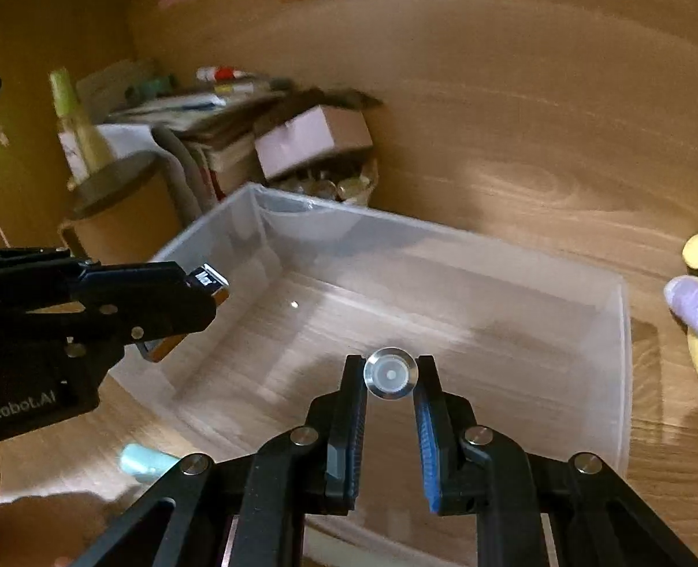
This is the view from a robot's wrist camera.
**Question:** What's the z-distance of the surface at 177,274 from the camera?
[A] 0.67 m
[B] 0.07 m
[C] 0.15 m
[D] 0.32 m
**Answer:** [C] 0.15 m

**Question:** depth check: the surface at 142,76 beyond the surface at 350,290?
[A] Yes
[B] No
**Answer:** [A] Yes

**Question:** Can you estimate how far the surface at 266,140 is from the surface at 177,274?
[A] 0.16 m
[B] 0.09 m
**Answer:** [A] 0.16 m

